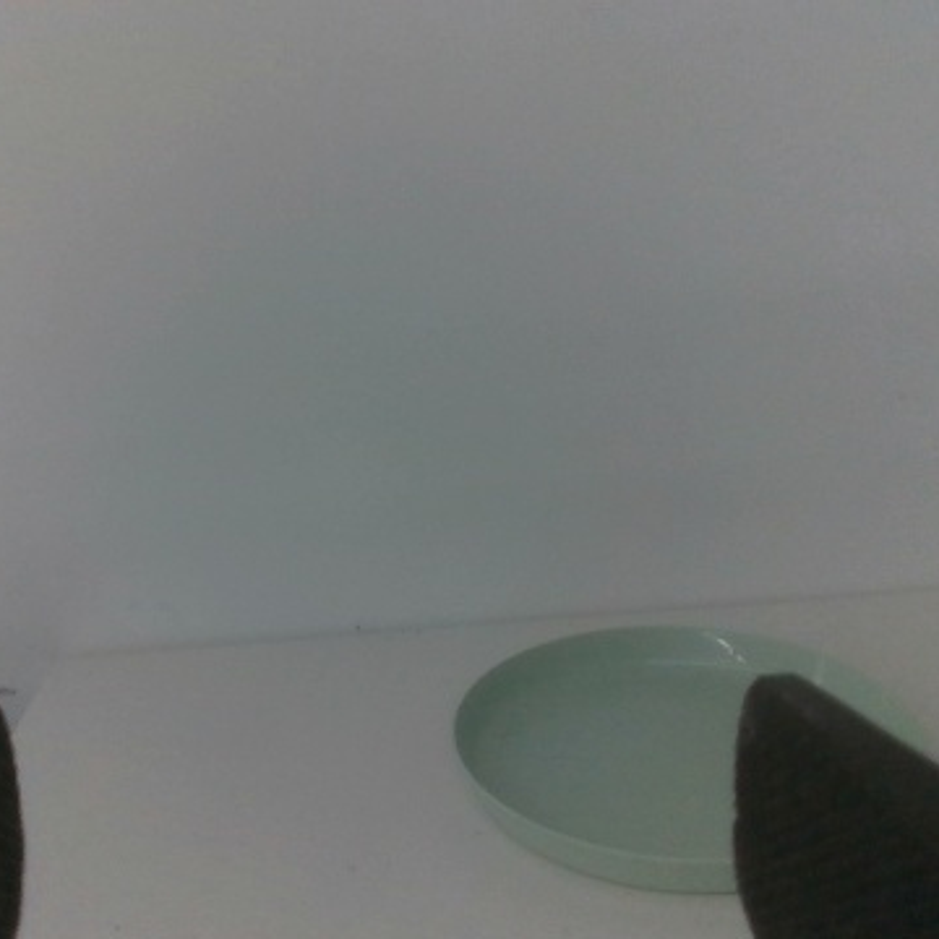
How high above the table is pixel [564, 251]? 20.2 centimetres
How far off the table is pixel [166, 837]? 0.0 centimetres
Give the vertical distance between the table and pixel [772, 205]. 21.3 centimetres
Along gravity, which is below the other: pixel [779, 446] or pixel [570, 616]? pixel [570, 616]
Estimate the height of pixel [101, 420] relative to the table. 13.8 centimetres
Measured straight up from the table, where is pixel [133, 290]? 20.4 centimetres
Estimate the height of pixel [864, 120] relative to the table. 24.9 centimetres
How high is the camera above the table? 27.8 centimetres
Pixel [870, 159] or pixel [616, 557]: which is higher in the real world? pixel [870, 159]
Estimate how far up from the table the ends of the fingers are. 21.4 centimetres
